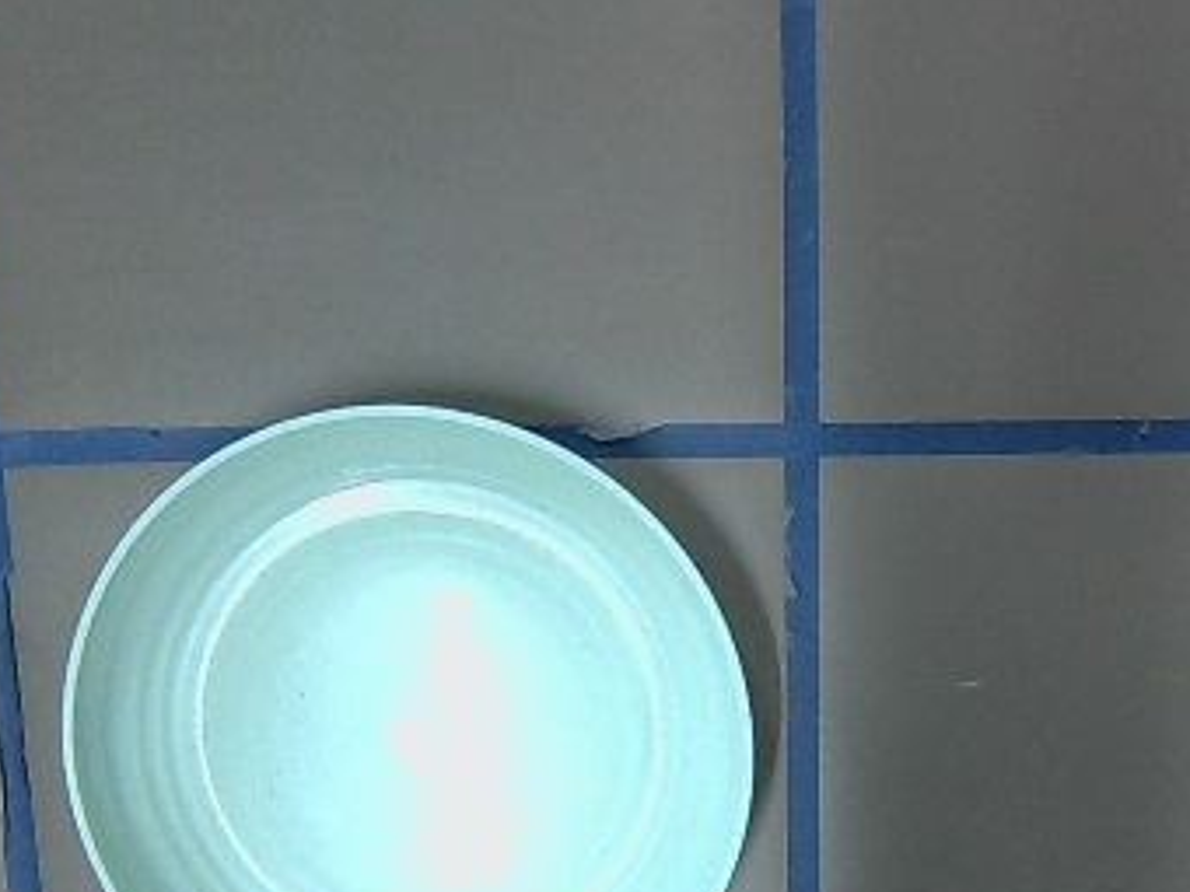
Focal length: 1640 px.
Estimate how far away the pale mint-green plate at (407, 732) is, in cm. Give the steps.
Physical span ≈ 19.4 cm
Edge pixels: (64, 719), (749, 752)
Span in pixels = sqrt((749 - 64)^2 + (752 - 719)^2) = 686 px
Distance from the camera = focal length * physical span / span in pixels = 1640 * 19.4 / 686 = 46.4 cm
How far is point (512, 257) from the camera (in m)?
0.461
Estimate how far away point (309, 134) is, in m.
0.454
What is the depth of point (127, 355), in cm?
46.6
